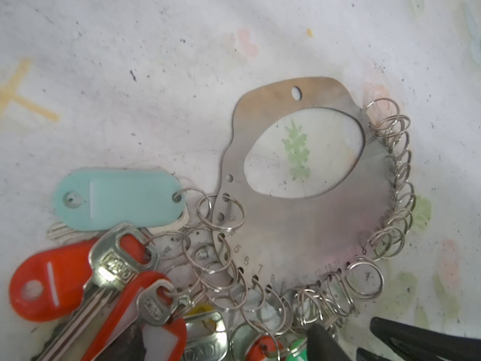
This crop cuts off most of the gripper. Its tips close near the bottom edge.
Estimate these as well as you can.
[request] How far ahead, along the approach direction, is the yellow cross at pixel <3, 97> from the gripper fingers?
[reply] 1.4 inches
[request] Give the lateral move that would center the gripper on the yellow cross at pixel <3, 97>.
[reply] left: 3.1 inches
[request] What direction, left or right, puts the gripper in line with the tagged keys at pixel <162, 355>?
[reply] left
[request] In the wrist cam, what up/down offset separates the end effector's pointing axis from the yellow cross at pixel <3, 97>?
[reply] up: 3.0 inches
